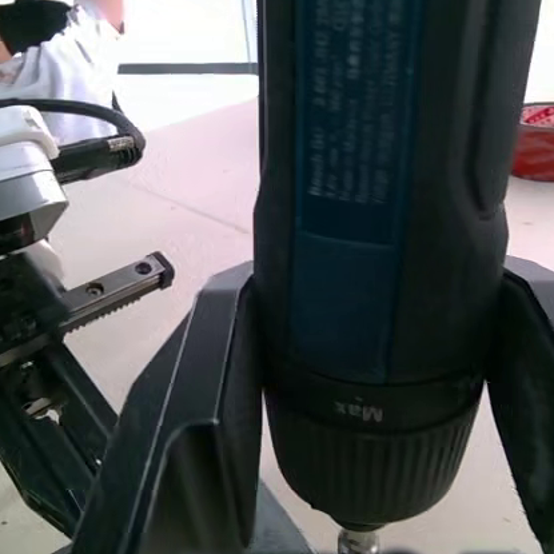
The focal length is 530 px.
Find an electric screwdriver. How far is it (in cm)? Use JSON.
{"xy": [398, 35], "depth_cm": 5.8}
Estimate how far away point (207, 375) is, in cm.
6.4
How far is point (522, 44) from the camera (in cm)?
6.1
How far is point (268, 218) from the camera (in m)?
0.073
